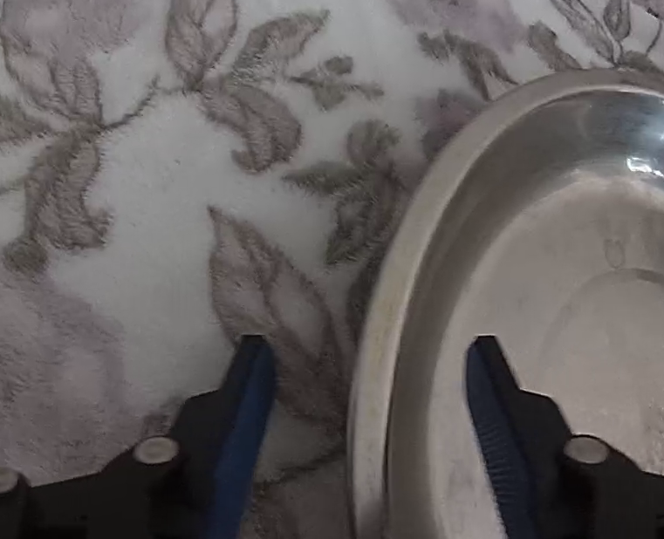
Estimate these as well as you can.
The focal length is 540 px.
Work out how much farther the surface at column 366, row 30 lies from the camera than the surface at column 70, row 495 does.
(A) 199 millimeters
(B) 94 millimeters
B
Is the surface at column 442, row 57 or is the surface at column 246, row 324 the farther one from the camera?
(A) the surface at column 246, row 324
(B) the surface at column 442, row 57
B
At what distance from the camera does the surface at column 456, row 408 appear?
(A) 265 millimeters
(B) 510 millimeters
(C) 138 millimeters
C
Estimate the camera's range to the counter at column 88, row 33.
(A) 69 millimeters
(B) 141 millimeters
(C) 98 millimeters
B
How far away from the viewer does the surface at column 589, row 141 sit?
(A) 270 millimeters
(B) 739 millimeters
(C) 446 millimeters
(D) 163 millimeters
D
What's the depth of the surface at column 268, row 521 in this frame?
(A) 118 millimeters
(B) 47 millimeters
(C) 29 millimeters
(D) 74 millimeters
A
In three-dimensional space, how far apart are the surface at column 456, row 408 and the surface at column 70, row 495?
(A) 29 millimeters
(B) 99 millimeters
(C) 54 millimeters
B
